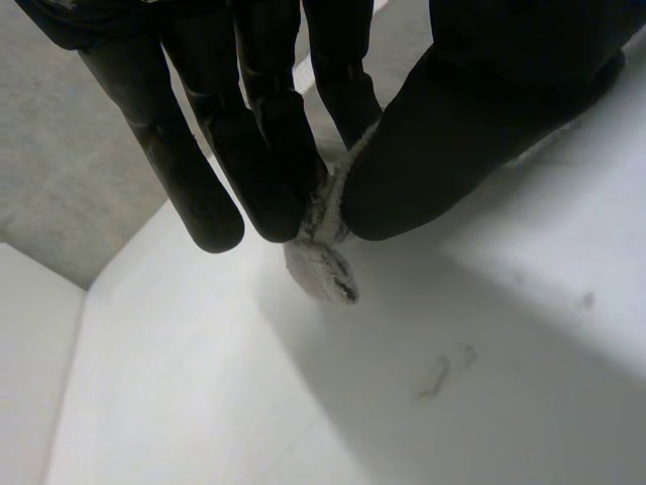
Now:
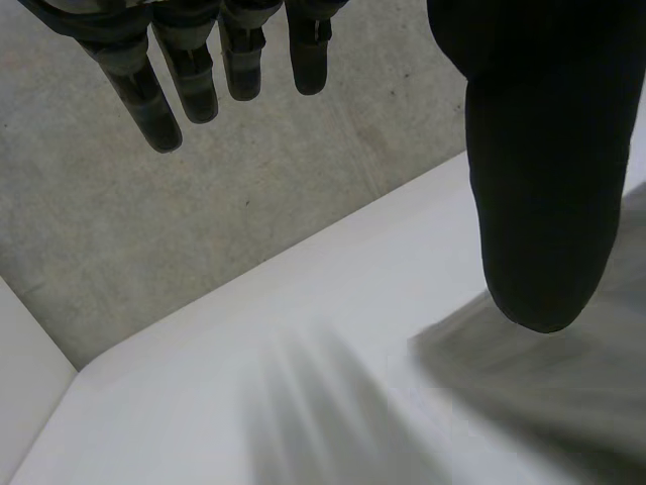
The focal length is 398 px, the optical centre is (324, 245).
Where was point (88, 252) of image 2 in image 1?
[44, 170]
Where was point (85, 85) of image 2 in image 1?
out of view
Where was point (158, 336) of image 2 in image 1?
[152, 232]
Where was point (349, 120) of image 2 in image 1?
out of view
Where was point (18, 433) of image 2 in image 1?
[55, 344]
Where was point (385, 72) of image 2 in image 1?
out of view
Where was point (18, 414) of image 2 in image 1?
[47, 330]
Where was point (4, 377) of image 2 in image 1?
[17, 303]
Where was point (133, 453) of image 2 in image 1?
[169, 309]
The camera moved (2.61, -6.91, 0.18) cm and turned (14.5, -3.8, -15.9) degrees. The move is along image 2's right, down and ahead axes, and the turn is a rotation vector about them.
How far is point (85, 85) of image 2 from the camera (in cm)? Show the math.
Same point in image 1: out of view, so can't triangulate
Depth by eye: about 55.4 cm
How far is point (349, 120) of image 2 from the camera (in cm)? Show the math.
Same point in image 1: out of view, so can't triangulate
Depth by eye: about 67.1 cm
